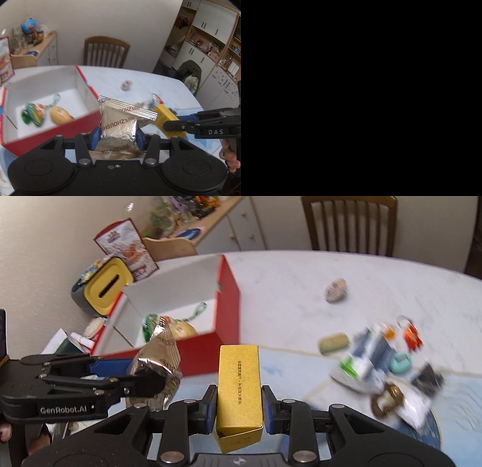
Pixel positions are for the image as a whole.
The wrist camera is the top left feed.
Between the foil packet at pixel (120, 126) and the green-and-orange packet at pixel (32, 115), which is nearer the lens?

the foil packet

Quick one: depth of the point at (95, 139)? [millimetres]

119 mm

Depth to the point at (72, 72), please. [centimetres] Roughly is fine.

38 cm

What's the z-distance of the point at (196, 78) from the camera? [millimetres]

1269 mm

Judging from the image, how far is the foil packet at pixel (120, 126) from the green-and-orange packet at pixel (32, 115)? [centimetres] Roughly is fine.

28 cm

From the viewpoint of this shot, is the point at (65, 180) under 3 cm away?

no

